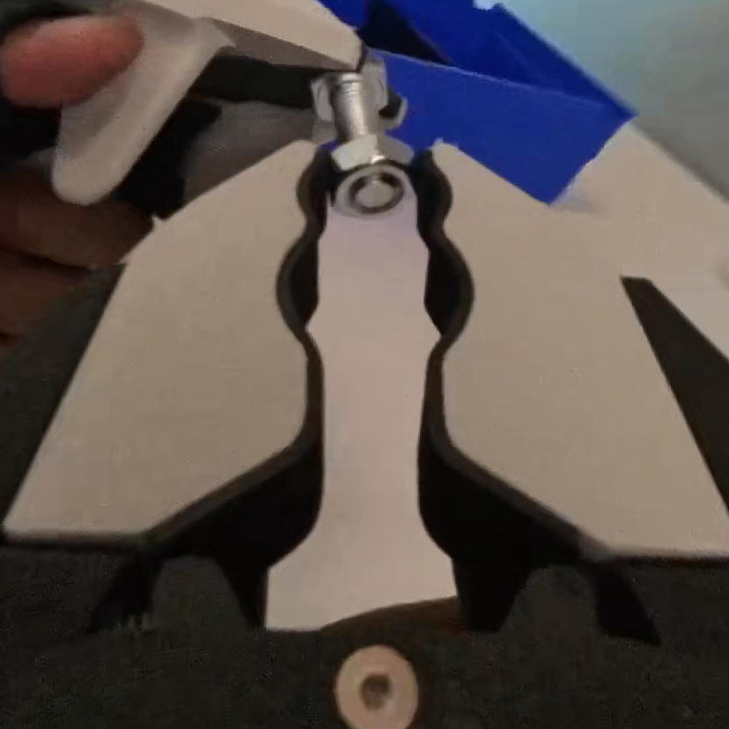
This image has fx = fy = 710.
### So how far is the point at (309, 364) from the hex nut at (364, 187)?
6.2 centimeters

### What's the z-distance of the hex nut at (364, 187) from the camera?
13.3 centimeters

### How far away does the point at (142, 708) sit from the point where this was shot?
5.5 centimeters

### How much farther away does the point at (582, 137) sit than the point at (106, 80)?
37.0 centimeters

### How far does the camera sit from the point at (355, 385)?
34.8 centimeters

### If you stretched a string from the point at (142, 708) straight to the point at (343, 378), how long would it be?
29.3 centimeters

### Distance, the point at (355, 385) to the point at (582, 137)?
30.0 centimeters

### How much distance separates the camera from the point at (343, 378)?
34.7 centimeters

